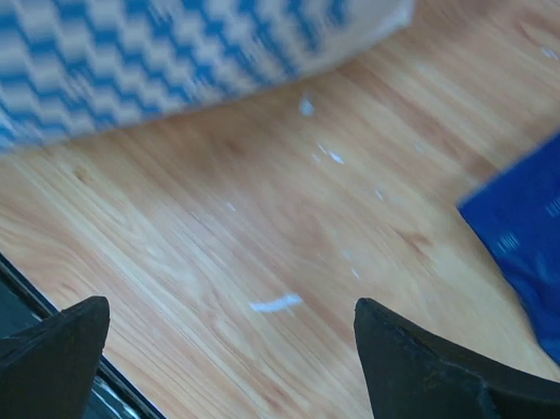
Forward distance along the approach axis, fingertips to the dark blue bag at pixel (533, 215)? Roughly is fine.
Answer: 8cm.
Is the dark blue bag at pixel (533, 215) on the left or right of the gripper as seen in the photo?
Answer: Right.
